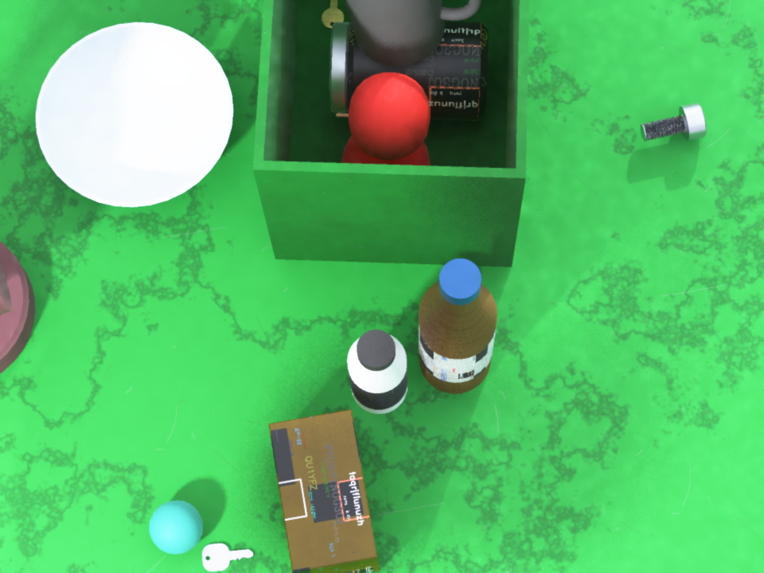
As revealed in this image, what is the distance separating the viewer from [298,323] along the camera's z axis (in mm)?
1568

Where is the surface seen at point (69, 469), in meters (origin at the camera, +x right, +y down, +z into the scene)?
(-0.256, 0.150, 1.536)

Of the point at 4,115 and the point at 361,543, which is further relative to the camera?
the point at 4,115

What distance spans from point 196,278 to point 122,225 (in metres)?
0.08

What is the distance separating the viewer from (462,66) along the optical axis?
1540 mm

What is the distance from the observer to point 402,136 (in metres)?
1.47

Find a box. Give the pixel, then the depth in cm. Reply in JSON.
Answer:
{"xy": [323, 494], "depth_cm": 145.1}

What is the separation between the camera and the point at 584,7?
64.75 inches

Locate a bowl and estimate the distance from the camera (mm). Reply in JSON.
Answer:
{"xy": [134, 114], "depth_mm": 1620}

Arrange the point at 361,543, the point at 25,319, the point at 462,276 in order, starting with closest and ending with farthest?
1. the point at 462,276
2. the point at 361,543
3. the point at 25,319

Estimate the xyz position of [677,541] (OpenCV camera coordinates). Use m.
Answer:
(0.238, 0.206, 1.509)

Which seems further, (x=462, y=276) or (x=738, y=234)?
(x=738, y=234)

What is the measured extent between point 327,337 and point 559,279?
0.661ft

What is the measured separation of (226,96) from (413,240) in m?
0.21

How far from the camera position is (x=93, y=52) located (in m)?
1.61

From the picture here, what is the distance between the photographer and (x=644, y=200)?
62.70 inches

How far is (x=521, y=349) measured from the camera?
155.7 cm

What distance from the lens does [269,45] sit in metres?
1.40

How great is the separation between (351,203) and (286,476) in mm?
218
